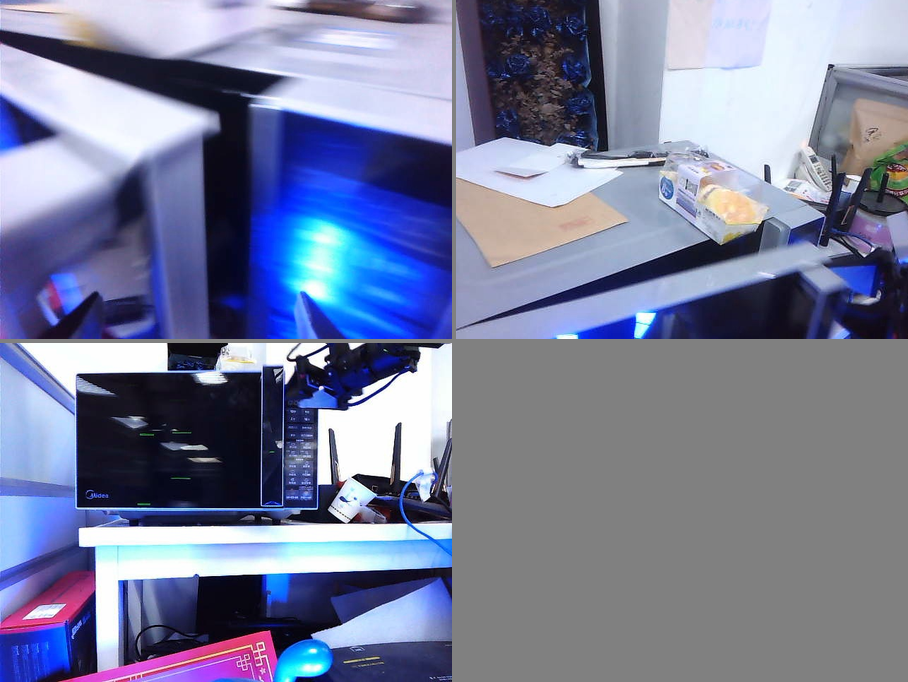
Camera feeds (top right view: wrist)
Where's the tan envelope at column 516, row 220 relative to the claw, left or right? Left
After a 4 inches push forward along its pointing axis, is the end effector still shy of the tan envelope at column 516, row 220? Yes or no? Yes
